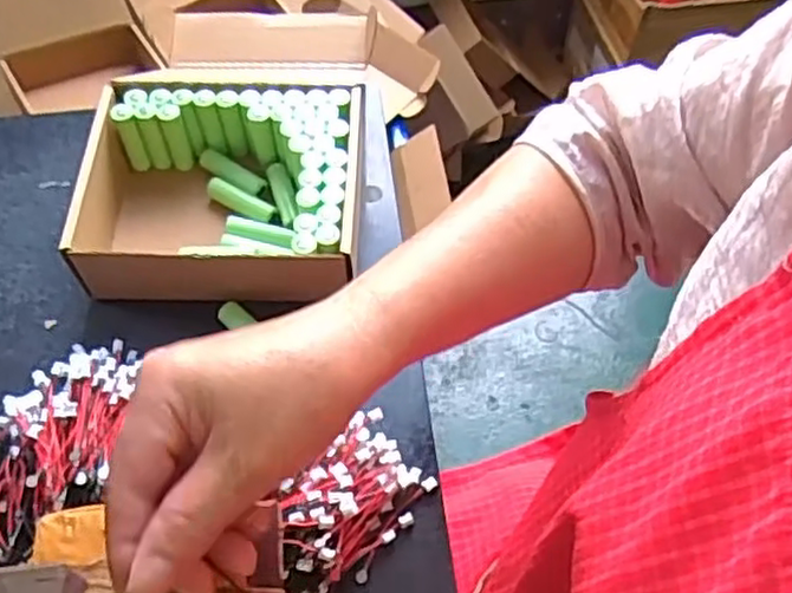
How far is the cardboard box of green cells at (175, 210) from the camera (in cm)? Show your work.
Edge pixels: (74, 191), (359, 191)
Real span ≈ 17.6 cm
Span in pixels = 359 - 74 = 285 px
Focal length ≈ 800 px
Distance = focal length * real span / span in pixels = 800 * 17.6 / 285 = 49.4 cm
